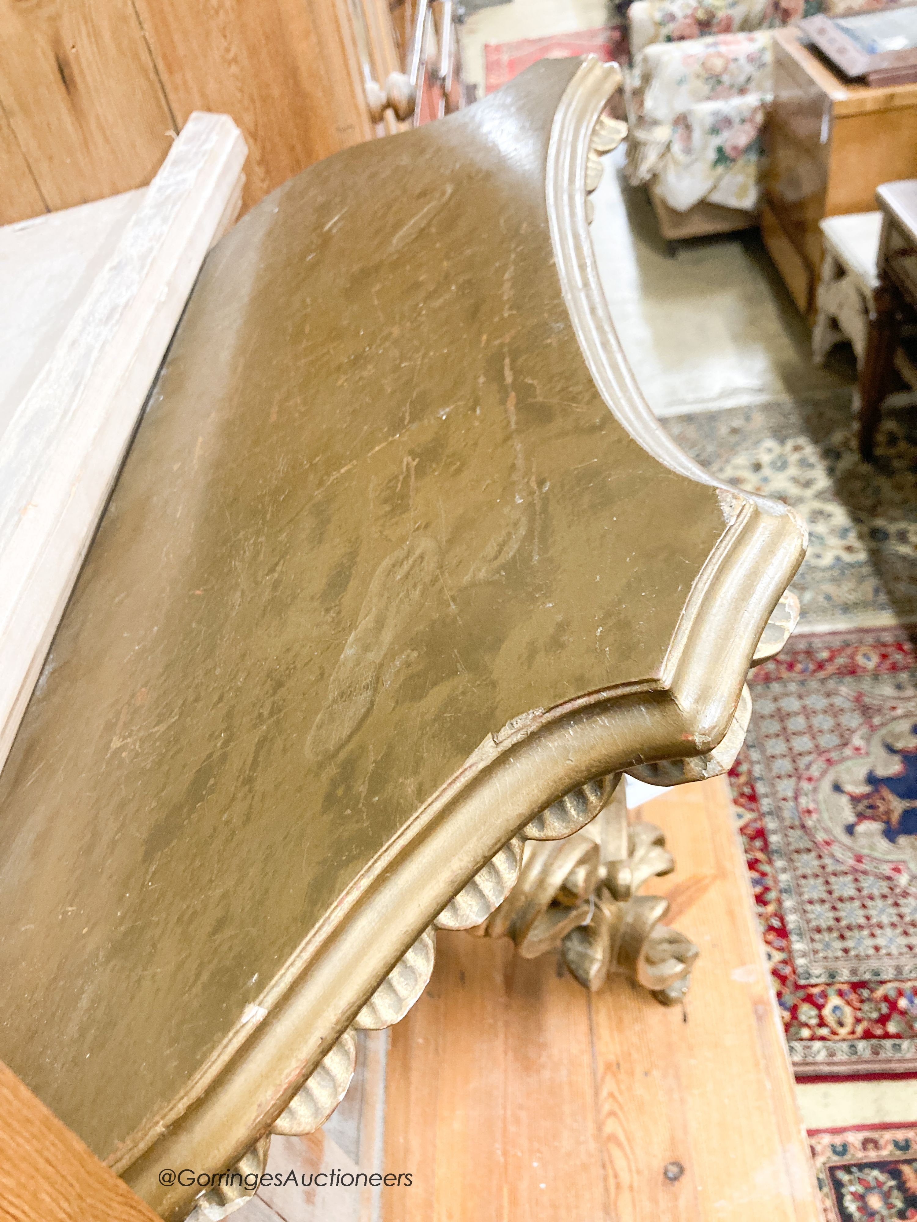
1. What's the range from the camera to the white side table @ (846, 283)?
That's 2.757 meters.
